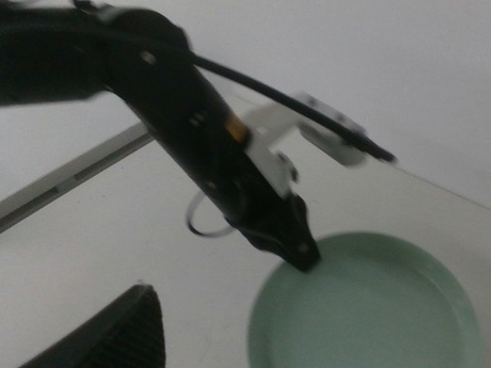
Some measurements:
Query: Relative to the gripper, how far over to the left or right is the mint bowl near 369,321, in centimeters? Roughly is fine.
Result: 5 to the right
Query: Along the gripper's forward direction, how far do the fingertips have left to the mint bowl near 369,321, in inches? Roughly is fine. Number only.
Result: 12
